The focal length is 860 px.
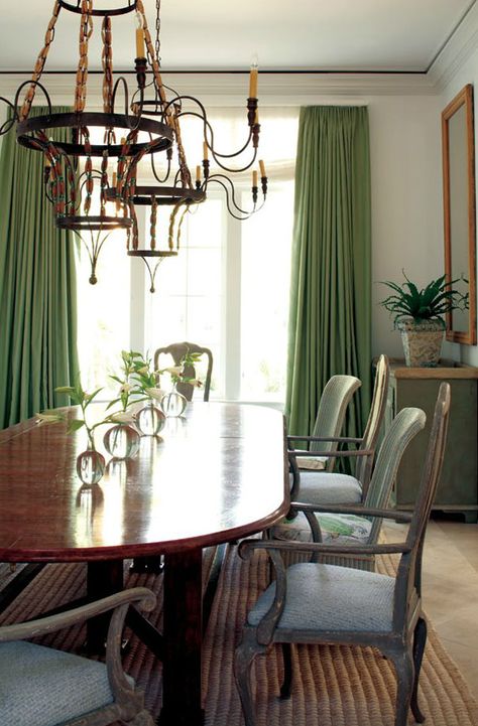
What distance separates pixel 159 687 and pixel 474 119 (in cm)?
367

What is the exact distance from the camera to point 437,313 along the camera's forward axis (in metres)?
5.09

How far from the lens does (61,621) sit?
165 centimetres

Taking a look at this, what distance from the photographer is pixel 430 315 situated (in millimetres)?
5098

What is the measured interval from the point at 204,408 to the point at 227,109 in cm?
237

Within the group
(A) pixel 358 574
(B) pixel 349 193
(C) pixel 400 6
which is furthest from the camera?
(B) pixel 349 193

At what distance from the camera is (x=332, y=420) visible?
410cm

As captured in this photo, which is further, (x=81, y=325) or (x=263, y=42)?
(x=81, y=325)

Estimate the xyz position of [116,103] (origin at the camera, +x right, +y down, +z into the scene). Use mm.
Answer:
(-854, -1813, 5988)

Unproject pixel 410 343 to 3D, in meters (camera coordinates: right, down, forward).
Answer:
(1.02, -0.11, 5.09)

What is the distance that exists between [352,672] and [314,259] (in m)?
3.33

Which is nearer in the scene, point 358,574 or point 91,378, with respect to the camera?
point 358,574

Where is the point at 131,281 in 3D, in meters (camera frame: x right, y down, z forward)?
(-0.76, -0.58, 6.06)

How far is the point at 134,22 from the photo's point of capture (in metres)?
4.73

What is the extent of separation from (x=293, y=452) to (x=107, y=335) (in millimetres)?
2772

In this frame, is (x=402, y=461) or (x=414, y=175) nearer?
(x=402, y=461)

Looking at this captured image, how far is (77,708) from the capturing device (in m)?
1.70

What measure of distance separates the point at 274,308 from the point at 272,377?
484 mm

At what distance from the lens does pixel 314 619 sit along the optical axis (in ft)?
7.18

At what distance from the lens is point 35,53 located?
212 inches

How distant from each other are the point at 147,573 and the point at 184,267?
275 cm

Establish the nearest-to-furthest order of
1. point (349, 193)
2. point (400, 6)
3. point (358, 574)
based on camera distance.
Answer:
point (358, 574), point (400, 6), point (349, 193)

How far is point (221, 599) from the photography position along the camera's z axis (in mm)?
3588
